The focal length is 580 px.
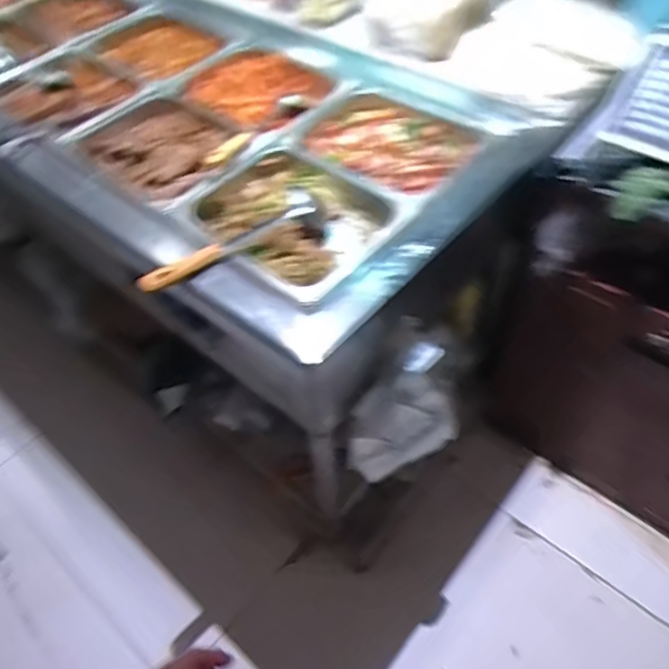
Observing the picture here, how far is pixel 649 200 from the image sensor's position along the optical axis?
0.94m

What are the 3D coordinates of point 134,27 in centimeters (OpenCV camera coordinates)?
(-46.4, -71.3, 134.9)

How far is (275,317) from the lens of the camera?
814mm

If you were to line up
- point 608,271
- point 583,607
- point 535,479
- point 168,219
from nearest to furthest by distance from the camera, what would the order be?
1. point 168,219
2. point 608,271
3. point 583,607
4. point 535,479

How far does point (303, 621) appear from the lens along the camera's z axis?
4.251 ft

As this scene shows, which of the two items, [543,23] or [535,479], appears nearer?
[543,23]

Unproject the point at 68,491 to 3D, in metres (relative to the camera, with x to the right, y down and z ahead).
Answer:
(-0.706, 0.419, 1.546)

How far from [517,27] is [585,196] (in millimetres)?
395

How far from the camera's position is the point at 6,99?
1.10 meters

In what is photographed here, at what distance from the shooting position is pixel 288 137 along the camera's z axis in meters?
1.07

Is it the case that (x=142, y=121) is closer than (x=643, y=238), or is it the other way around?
(x=643, y=238)

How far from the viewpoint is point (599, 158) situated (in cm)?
96.3

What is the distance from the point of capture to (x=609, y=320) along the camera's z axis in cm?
110.9

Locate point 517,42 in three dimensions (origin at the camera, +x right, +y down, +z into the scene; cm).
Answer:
(35.8, -56.9, 113.4)

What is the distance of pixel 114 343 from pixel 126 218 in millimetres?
653

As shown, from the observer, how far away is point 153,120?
3.731 feet

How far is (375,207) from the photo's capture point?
3.234ft

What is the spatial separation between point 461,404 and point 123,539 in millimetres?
929

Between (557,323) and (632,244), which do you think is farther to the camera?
(557,323)

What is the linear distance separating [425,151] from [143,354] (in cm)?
88.6

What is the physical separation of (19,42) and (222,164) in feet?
1.80

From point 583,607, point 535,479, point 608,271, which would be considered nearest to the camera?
point 608,271

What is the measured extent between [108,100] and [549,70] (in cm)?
93.4
